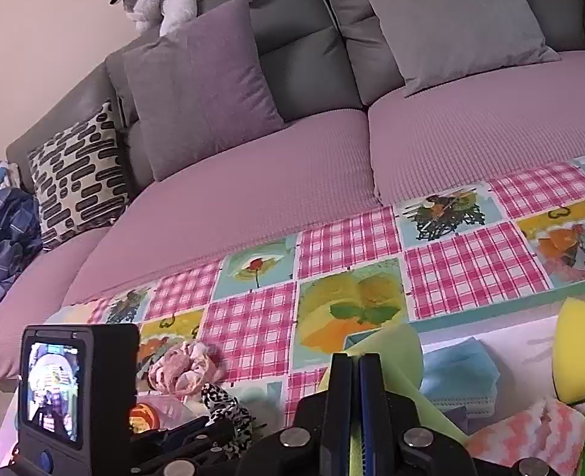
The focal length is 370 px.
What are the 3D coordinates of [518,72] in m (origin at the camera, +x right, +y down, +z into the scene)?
(0.479, -0.381, 0.654)

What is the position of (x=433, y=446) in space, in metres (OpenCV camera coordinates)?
(0.029, 0.045, 0.067)

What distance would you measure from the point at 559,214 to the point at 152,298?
0.549 m

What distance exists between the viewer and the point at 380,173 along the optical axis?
61.0 centimetres

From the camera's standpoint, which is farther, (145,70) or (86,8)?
(86,8)

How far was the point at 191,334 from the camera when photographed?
43.0cm

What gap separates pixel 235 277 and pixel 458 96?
1.842ft

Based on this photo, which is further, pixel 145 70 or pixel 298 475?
pixel 145 70

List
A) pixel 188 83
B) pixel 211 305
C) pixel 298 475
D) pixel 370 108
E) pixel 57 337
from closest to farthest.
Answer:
pixel 298 475, pixel 57 337, pixel 211 305, pixel 188 83, pixel 370 108

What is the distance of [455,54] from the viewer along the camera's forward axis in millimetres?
723

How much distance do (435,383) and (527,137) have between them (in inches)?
17.35

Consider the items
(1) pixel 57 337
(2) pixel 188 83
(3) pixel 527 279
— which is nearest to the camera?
(1) pixel 57 337

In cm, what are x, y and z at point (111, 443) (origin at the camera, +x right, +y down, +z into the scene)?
(-7.9, 8.1, 12.4)

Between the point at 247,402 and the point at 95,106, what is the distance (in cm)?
128.8

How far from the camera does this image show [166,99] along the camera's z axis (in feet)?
2.971

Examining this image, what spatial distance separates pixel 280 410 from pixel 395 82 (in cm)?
86.1

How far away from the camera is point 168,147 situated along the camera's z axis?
3.184 ft

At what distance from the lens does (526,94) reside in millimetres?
568

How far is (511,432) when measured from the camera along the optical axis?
0.147 m

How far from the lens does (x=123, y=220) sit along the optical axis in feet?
3.116

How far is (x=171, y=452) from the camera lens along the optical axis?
19.1 cm

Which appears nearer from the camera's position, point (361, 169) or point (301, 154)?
point (361, 169)

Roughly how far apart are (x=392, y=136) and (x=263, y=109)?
13.81 inches
